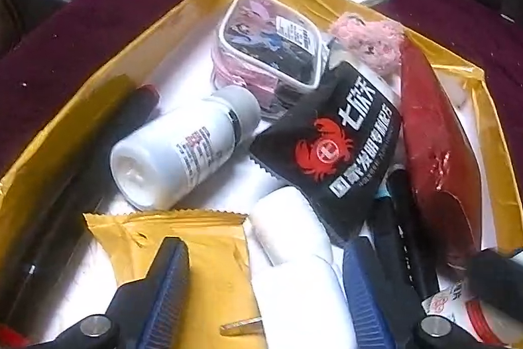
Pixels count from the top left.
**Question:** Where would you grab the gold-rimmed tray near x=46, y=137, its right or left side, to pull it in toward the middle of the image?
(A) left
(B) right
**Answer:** (B)

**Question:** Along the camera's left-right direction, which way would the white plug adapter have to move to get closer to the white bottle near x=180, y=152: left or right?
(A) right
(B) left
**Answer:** (B)

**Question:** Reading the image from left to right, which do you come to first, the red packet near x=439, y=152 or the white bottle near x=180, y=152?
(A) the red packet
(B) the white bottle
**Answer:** (B)

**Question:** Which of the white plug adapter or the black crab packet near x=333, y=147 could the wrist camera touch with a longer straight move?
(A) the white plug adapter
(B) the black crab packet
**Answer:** (B)

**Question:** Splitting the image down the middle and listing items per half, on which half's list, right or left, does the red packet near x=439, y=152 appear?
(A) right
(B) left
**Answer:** (A)

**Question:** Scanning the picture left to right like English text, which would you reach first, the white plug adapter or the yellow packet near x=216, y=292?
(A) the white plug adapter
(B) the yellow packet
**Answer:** (B)

